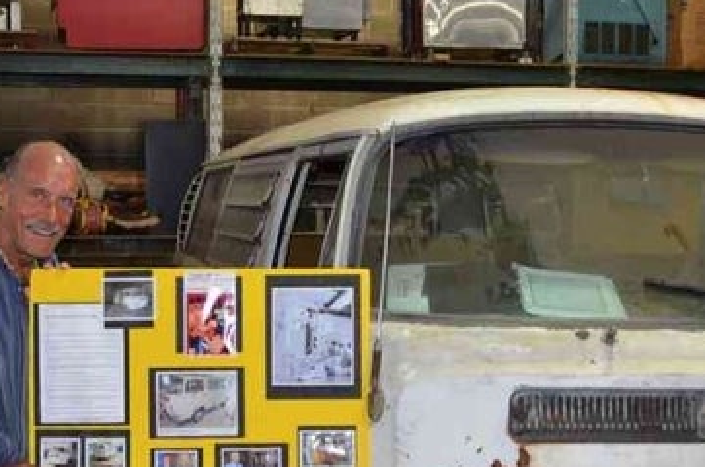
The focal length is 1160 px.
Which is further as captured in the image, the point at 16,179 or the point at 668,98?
the point at 668,98

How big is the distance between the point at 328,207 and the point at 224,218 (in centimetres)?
109

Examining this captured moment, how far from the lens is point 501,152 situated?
326cm

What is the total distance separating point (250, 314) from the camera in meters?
2.69

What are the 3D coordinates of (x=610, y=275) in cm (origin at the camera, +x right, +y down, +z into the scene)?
(71, 12, 320)

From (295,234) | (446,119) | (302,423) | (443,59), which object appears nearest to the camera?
(302,423)

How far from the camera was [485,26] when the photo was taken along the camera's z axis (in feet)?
26.0

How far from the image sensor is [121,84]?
8.48 metres

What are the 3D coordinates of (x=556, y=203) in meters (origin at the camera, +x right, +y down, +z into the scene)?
(0.57, -0.08, 3.26)

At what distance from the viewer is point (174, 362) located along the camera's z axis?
2.69m

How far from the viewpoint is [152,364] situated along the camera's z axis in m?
2.68

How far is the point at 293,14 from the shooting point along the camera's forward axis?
7.80 meters

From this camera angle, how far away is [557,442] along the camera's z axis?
9.14 ft

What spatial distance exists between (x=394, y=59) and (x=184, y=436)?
557cm

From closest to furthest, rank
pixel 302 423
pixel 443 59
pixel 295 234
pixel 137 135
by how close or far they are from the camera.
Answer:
1. pixel 302 423
2. pixel 295 234
3. pixel 443 59
4. pixel 137 135

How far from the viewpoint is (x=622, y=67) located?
329 inches

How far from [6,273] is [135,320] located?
424mm

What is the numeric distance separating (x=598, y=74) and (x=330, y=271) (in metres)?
6.06

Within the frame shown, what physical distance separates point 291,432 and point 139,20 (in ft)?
17.9

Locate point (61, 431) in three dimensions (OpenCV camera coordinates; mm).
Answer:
(-674, 458, 2661)

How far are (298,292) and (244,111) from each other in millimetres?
10246

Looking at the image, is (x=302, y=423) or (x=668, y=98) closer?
(x=302, y=423)
